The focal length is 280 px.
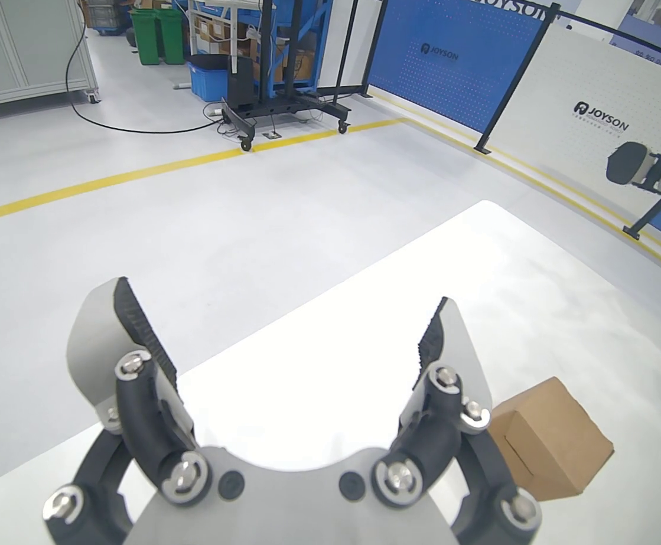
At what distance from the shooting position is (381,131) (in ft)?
9.149

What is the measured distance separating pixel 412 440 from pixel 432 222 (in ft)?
6.263

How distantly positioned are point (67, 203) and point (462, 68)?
3362 millimetres

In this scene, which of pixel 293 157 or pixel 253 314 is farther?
pixel 293 157

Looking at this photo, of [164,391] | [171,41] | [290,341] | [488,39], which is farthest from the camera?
[171,41]

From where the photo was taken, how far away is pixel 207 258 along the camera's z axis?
1.203m

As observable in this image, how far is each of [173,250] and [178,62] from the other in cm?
318.2

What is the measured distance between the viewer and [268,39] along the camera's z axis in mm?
1963

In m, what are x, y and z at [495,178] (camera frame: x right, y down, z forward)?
(1.419, -0.815, 2.605)

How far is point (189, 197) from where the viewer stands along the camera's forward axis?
4.822 ft

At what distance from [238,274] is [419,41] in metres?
3.161

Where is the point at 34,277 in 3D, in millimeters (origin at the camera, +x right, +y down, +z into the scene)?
(-1151, 12, 930)

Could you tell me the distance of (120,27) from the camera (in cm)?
345.3

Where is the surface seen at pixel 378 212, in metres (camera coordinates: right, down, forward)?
(0.286, -0.359, 1.773)

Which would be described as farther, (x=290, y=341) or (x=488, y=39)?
(x=488, y=39)

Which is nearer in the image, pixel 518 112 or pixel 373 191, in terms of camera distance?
pixel 373 191

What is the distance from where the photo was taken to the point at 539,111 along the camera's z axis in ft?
8.358

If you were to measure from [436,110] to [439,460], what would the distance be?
367.8 cm

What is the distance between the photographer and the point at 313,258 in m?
1.358

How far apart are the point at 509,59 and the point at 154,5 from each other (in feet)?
12.305

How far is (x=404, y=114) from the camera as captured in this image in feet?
11.007

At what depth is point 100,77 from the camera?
2.446 metres

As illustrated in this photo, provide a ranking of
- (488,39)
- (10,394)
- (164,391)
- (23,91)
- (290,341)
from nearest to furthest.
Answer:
(164,391), (290,341), (10,394), (23,91), (488,39)
